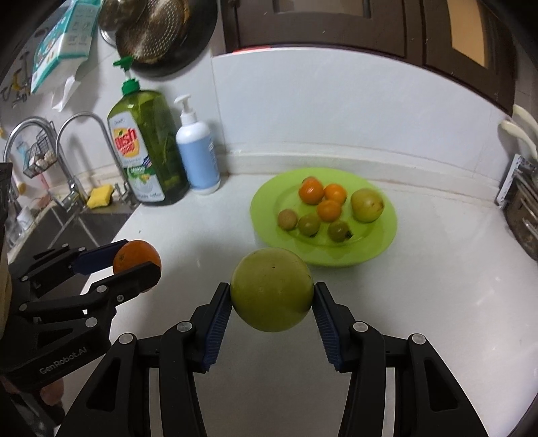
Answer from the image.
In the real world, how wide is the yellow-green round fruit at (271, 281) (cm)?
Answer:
4.3 centimetres
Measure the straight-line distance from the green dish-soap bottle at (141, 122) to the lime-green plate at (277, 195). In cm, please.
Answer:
25.6 centimetres
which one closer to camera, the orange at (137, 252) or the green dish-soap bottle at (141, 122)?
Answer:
the orange
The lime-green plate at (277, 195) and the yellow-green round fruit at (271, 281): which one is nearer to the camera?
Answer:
the yellow-green round fruit
